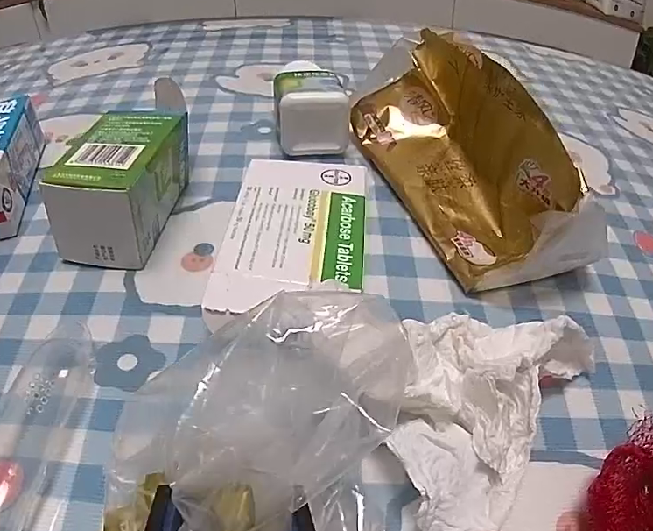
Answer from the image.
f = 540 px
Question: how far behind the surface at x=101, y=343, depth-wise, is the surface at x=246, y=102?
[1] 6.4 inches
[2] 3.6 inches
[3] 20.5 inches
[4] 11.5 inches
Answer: [1]

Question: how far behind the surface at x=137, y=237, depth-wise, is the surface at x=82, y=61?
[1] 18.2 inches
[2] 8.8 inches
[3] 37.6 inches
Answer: [2]

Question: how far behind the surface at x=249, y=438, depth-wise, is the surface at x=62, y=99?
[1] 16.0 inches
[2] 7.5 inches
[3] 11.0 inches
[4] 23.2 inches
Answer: [3]

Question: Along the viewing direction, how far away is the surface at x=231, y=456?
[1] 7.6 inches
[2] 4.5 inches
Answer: [2]

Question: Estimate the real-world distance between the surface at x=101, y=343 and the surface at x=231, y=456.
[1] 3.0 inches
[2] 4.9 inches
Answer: [2]

